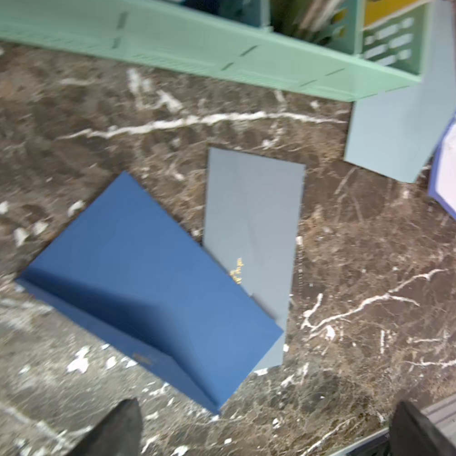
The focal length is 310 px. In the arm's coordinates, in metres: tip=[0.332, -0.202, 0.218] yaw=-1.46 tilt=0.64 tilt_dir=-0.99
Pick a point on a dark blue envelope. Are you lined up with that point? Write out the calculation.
Dark blue envelope: pixel (126, 274)
Spot straight below the gripper: (136, 269)
Error right in the image: about -0.008 m
Error up in the image: about -0.003 m
Image right, in the arm's axes = (cos(yaw), sin(yaw)) = (cos(-1.46), sin(-1.46)) = (0.111, -0.994)
Image up, in the arm's axes = (-sin(yaw), cos(yaw)) = (0.994, 0.111)
Move = error right * image right + error up * image up = -0.008 * (0.111, -0.994) + (-0.003) * (0.994, 0.111) = (-0.004, 0.008) m
Target = tip + move = (0.332, -0.202) + (-0.004, 0.008) = (0.328, -0.194) m
Length of the move = sqrt((-0.004)^2 + 0.008^2) = 0.009 m
Lined up (within 0.02 m)? 0.009 < 0.02, so yes
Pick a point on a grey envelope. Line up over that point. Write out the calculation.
Grey envelope: pixel (253, 185)
Spot straight below the gripper: (136, 269)
Error right in the image: about 0.114 m
Error up in the image: about 0.064 m
Image right, in the arm's axes = (cos(yaw), sin(yaw)) = (cos(-1.46), sin(-1.46)) = (0.111, -0.994)
Image up, in the arm's axes = (-sin(yaw), cos(yaw)) = (0.994, 0.111)
Move = error right * image right + error up * image up = 0.114 * (0.111, -0.994) + 0.064 * (0.994, 0.111) = (0.076, -0.106) m
Target = tip + move = (0.332, -0.202) + (0.076, -0.106) = (0.408, -0.308) m
Length of the move = sqrt(0.076^2 + (-0.106)^2) = 0.130 m
Lined up before moving (within 0.02 m)? 0.130 >= 0.02, so no
